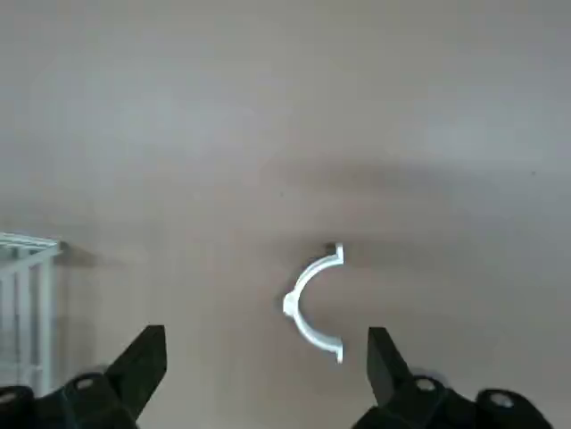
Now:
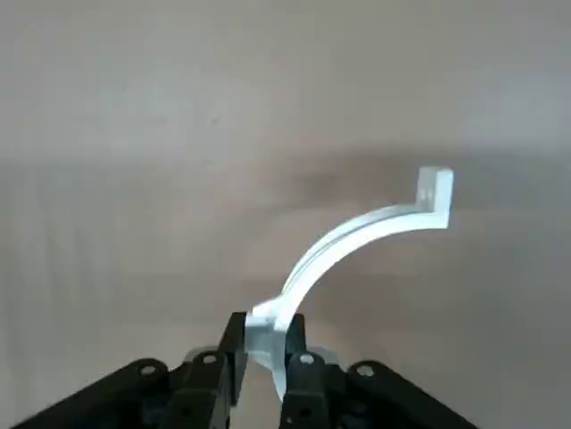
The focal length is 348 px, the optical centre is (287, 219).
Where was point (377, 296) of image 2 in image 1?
[364, 288]
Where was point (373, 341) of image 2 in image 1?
[360, 312]
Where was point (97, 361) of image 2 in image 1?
[202, 321]
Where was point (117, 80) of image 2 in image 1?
[236, 169]
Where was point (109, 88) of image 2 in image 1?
[231, 172]
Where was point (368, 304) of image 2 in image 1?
[358, 292]
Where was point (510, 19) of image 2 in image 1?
[434, 158]
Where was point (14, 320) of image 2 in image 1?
[154, 296]
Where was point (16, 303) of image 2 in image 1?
[157, 286]
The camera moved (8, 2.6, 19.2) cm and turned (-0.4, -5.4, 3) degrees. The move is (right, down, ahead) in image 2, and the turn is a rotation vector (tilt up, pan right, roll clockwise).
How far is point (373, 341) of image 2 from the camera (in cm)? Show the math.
Same point in image 1: (360, 312)
Lens distortion: small
Without the rotation = (360, 312) rotated by (0.4, 5.4, -3) degrees = (400, 307)
Disparity in y = 307 - 341 = -34 px
Pixels from centre = 307 - 219 = 88 px
Depth = (focal length * move down - pixels from centre * move ahead) / disparity = (348 * 2.6 - 88 * 19.2) / (-34) = (904.8 - 1689.6) / (-34) = -784.8 / (-34) = 23.1 cm
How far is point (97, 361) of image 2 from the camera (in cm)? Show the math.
Same point in image 1: (202, 321)
Lens distortion: small
Without the rotation = (202, 321) rotated by (0.4, 5.4, -3) degrees = (241, 320)
Disparity in x = 241 - 97 = 144 px
Pixels from centre = 241 - 287 = -46 px
Depth = (focal length * move right - pixels from centre * move ahead) / disparity = (348 * 8 - (-46) * 19.2) / 144 = (2784 - (-883.2)) / 144 = 3667.2 / 144 = 25.5 cm
